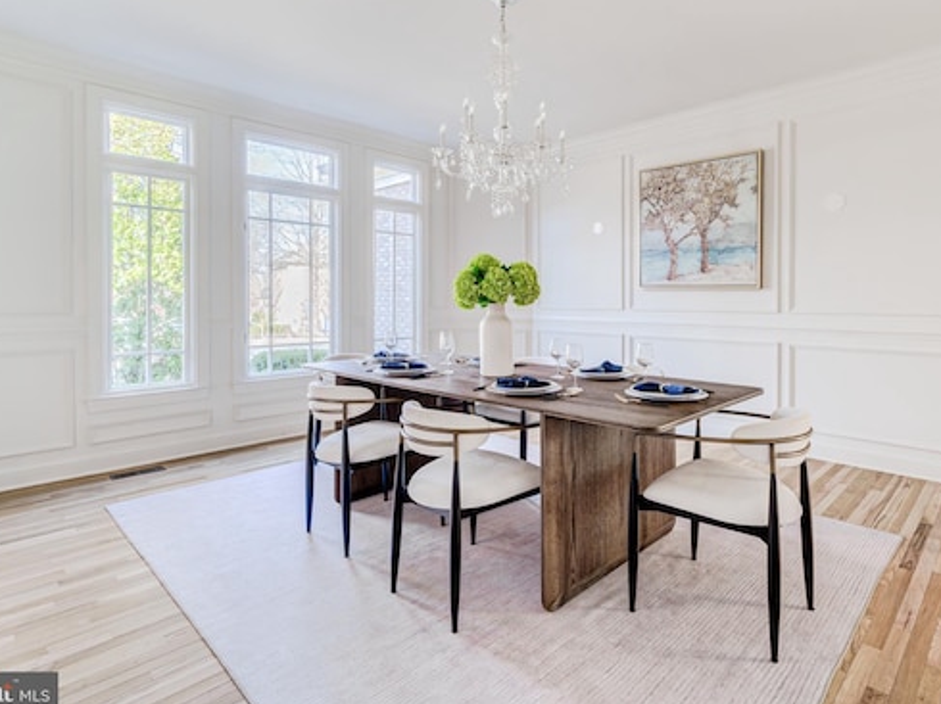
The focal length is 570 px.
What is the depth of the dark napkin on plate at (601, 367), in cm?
300.8
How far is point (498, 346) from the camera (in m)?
2.959
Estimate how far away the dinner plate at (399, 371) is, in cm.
300.3
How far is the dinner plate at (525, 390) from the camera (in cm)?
243.8
